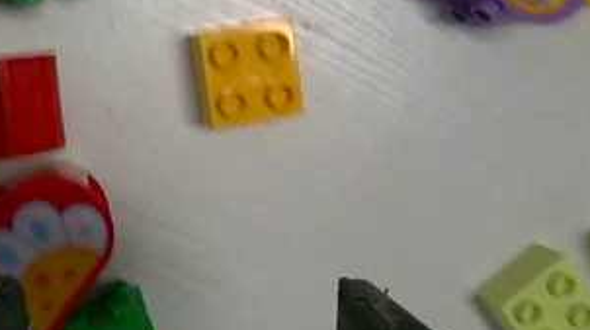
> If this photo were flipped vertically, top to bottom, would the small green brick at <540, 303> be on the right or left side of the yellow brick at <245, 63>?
right
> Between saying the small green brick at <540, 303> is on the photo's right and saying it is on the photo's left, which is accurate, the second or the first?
the first
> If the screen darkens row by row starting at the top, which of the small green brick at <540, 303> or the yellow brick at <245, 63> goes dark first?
the yellow brick
